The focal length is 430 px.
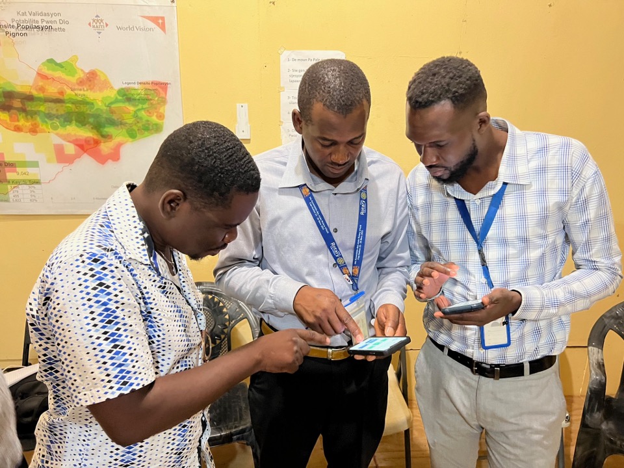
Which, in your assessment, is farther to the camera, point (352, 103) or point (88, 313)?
point (352, 103)

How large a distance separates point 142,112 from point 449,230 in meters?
1.84

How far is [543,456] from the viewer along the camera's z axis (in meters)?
1.51

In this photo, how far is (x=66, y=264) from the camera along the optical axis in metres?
0.78

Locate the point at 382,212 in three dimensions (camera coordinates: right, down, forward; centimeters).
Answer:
(25, -8, 155)

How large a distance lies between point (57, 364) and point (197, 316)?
315 mm

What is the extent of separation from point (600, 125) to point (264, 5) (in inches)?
81.0

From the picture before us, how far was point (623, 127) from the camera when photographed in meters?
2.57

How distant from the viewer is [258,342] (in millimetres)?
1044

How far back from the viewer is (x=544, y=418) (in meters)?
1.50

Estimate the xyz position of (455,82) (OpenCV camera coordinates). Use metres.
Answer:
(0.43, -0.45, 1.30)

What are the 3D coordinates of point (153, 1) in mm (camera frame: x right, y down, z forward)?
(-840, -1229, 2299)

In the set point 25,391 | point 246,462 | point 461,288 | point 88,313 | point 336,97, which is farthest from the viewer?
point 246,462

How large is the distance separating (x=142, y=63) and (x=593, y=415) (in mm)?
2844

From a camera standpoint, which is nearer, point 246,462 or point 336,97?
point 336,97

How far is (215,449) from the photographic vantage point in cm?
261

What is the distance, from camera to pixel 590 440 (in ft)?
6.46

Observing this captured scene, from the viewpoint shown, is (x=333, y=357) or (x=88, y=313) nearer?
(x=88, y=313)

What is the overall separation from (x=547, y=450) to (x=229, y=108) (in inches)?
85.8

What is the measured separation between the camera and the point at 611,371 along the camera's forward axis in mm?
3010

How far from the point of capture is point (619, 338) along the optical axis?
2971mm

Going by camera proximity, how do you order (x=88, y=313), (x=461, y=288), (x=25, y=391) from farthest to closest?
(x=25, y=391), (x=461, y=288), (x=88, y=313)

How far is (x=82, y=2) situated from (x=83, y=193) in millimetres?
1018
